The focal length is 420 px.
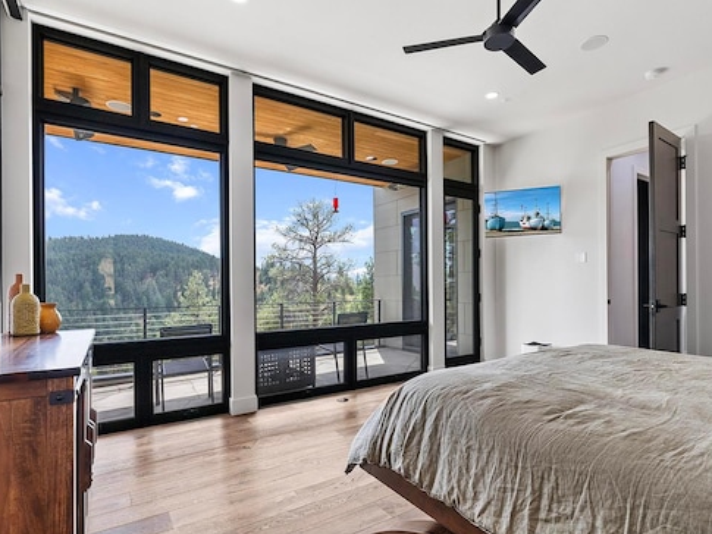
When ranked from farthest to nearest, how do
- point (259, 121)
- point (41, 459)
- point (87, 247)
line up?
point (259, 121) → point (87, 247) → point (41, 459)

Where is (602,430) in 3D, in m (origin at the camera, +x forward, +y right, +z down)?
(1.13, 0.70, 0.47)

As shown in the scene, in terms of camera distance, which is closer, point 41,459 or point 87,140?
point 41,459

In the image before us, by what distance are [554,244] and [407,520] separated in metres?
3.76

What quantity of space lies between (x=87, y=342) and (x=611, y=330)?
4719mm

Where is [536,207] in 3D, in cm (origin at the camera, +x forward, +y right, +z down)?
(481, 214, -69)

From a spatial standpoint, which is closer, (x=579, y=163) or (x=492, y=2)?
(x=492, y=2)

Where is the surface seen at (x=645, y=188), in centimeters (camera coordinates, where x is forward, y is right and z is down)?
(492, 355, -96)

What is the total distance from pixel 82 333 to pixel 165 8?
2.15 metres

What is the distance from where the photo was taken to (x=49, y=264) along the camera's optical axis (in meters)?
3.14

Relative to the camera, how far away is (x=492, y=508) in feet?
3.97

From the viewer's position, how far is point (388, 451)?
1640 mm

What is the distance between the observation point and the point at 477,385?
5.15 feet

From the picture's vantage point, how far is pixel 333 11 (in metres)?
2.84

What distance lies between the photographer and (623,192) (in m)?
4.78

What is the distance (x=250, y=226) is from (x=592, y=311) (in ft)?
11.8

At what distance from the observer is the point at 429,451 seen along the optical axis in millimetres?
1488

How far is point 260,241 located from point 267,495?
7.79 ft

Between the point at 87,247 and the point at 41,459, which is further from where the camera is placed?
the point at 87,247

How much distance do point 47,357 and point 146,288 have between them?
2.06 m

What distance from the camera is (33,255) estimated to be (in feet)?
9.88

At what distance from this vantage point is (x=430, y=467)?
4.80ft

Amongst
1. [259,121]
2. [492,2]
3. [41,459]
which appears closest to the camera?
[41,459]
